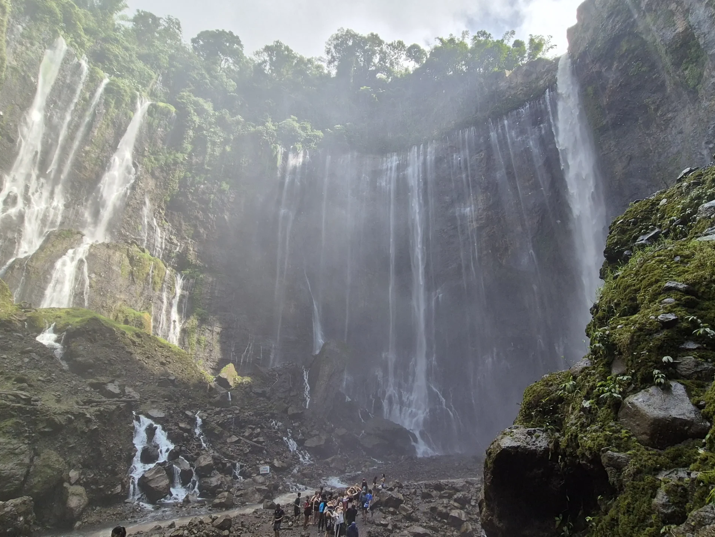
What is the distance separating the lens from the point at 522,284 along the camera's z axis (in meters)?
29.4

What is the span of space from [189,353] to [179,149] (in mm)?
15400

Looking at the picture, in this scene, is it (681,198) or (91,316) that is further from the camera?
(91,316)

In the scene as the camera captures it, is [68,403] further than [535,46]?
No

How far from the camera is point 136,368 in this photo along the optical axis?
19091mm

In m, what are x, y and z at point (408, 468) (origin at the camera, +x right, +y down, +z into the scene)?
(2.68, 10.45, 22.50)

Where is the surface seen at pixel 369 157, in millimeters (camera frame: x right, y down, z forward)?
(1149, -9965, 38575)

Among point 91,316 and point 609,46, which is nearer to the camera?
point 91,316

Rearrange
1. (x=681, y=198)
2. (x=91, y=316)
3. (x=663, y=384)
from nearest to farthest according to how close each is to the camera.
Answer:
(x=663, y=384) < (x=681, y=198) < (x=91, y=316)

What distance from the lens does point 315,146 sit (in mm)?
38571

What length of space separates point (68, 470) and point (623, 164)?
93.0 feet

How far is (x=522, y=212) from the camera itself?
29.4m

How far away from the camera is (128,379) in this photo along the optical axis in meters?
18.5

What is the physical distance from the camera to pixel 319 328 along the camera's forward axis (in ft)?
109

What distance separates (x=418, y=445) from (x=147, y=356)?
17209mm

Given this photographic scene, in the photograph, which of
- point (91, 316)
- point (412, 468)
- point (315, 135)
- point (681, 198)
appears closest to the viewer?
point (681, 198)

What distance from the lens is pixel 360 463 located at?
73.3 ft

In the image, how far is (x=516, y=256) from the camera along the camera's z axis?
96.5ft

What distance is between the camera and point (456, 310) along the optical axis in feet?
105

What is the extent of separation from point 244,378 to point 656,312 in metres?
25.6

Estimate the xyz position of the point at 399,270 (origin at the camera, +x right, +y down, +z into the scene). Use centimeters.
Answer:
(349, 17, 3492)

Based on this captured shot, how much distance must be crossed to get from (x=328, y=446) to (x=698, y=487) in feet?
71.8

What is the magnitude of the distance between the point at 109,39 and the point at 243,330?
76.8 ft
